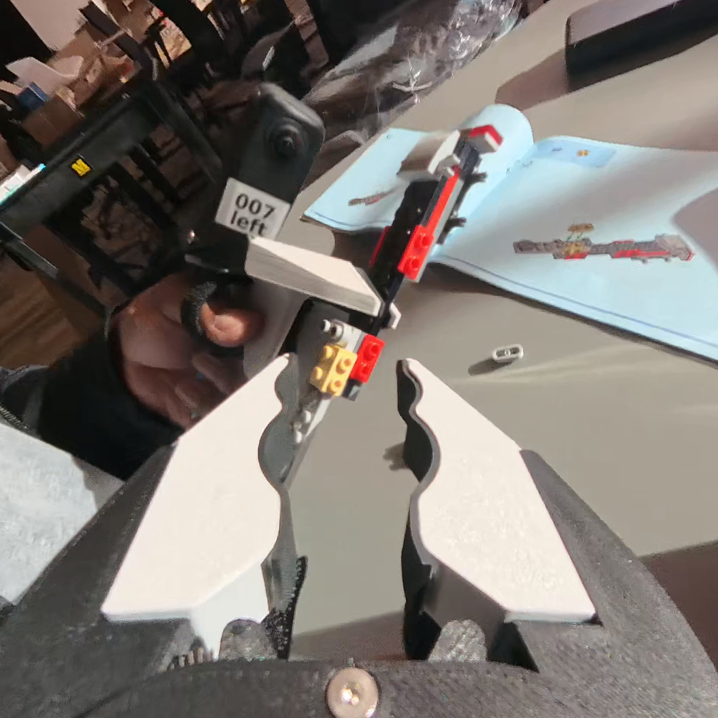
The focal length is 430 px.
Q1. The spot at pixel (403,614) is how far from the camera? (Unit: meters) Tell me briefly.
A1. Somewhere near 0.182 m.

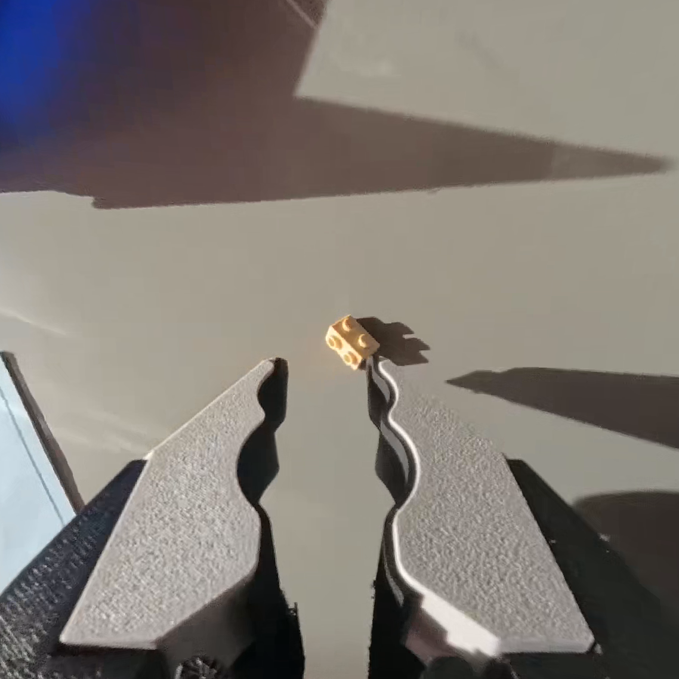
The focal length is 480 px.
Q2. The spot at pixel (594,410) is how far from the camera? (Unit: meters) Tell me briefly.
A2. Somewhere near 0.154 m.

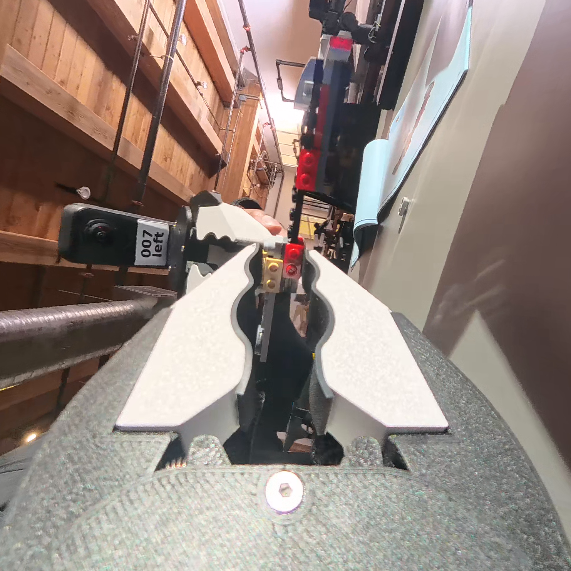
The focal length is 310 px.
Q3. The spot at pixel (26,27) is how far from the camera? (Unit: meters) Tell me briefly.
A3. Somewhere near 2.357 m.

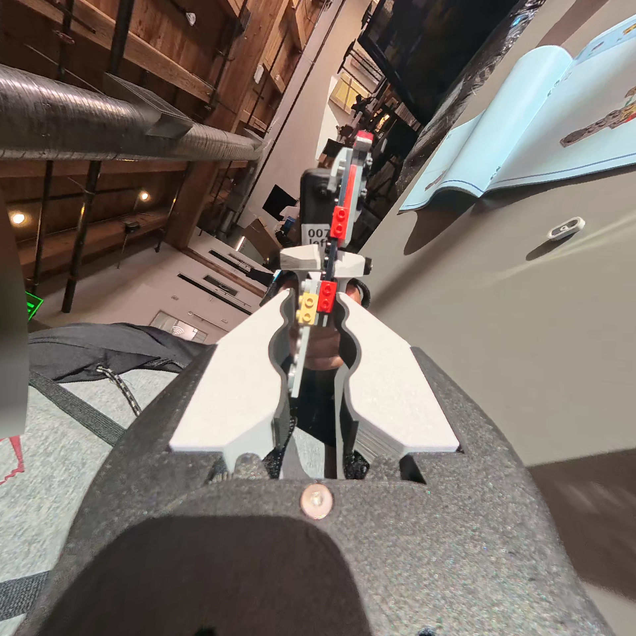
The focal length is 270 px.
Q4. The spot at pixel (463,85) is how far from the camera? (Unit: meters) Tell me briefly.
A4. Somewhere near 0.770 m.

